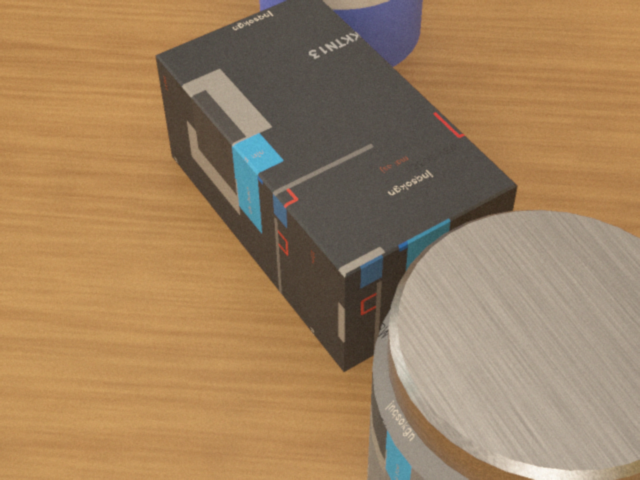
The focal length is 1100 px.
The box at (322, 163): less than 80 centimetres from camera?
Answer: Yes.
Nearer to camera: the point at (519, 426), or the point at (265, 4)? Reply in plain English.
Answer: I'd say the point at (519, 426).
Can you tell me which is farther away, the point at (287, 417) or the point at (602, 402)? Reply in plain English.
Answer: The point at (287, 417) is further away.
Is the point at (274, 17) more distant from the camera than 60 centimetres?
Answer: No.
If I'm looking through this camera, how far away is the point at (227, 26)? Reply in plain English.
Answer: Roughly 43.7 centimetres from the viewpoint.
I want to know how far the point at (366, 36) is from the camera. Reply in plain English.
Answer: The point at (366, 36) sits about 48.5 centimetres away.
